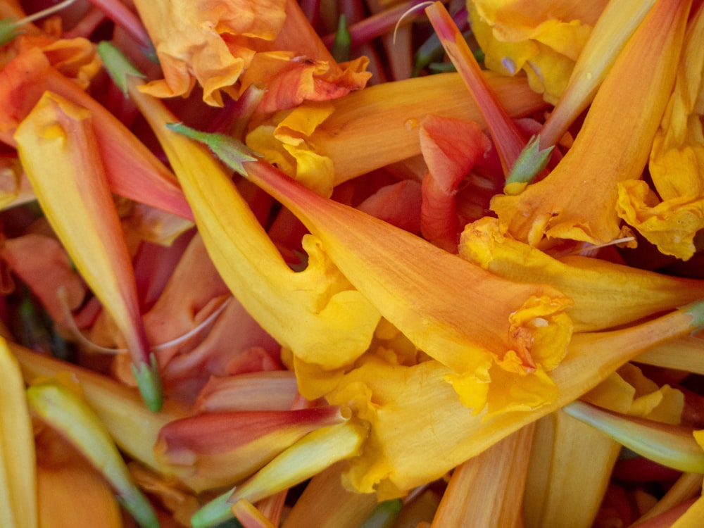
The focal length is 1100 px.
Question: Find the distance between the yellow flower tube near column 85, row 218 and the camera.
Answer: 155 millimeters.

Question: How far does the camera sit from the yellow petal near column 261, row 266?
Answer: 149 millimeters.

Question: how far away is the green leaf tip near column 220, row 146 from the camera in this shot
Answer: 151 millimeters.

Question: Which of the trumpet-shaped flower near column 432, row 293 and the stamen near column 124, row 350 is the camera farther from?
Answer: The stamen.

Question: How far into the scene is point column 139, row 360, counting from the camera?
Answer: 161 millimeters.

